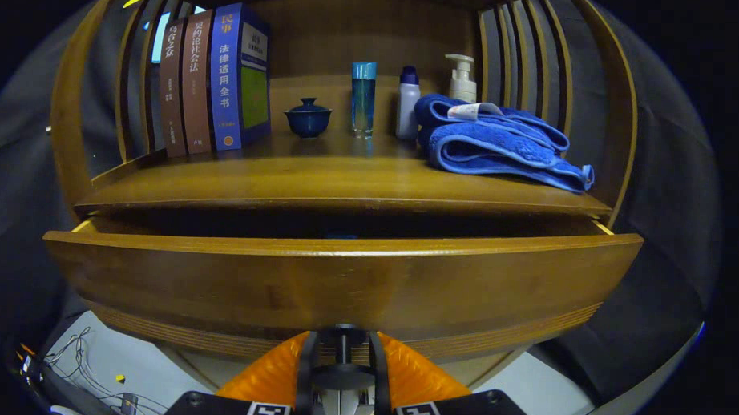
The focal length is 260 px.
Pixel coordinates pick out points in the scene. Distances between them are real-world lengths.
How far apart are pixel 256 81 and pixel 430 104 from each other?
297 millimetres

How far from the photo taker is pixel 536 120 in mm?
235

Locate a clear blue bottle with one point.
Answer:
(363, 98)

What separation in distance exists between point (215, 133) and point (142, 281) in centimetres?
27.2

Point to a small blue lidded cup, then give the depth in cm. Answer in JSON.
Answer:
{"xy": [308, 118], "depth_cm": 36.5}

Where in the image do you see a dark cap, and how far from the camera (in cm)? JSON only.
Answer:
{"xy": [409, 76], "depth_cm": 37.5}

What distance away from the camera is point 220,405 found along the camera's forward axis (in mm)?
50

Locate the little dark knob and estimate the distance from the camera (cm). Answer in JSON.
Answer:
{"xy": [341, 338], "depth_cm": 12.9}

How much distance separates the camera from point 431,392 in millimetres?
73

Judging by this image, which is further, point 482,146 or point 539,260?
point 482,146

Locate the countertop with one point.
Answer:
[325,178]

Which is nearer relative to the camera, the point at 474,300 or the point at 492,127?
the point at 474,300

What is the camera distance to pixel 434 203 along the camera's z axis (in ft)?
0.539

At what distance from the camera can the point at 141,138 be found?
0.248 metres

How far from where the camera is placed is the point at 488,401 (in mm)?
56

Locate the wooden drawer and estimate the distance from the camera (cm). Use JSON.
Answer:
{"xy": [341, 282], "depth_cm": 12.0}

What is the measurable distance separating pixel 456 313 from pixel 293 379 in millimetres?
102

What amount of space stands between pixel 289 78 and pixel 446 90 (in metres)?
0.298

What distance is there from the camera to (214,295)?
11.9 centimetres

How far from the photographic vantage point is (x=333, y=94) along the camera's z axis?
0.453 m

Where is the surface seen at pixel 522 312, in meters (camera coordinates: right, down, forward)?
(0.112, 0.081, 0.149)

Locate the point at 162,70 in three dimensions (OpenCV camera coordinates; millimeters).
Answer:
(-287, -243, 236)

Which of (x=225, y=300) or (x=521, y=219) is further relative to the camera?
(x=521, y=219)
